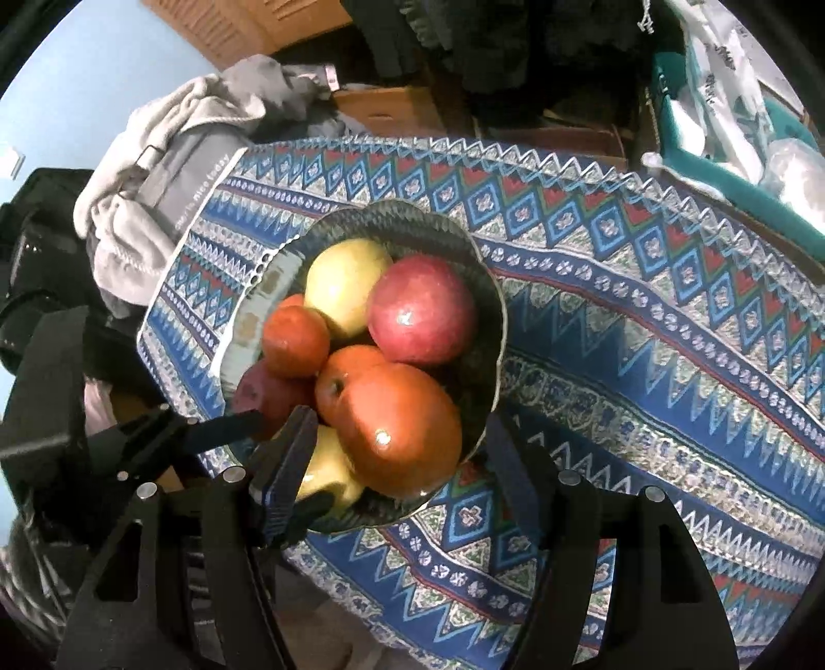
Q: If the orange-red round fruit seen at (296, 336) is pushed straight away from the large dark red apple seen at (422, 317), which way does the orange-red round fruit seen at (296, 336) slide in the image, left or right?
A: left
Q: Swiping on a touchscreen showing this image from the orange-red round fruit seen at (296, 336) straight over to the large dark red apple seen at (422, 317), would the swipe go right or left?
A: right
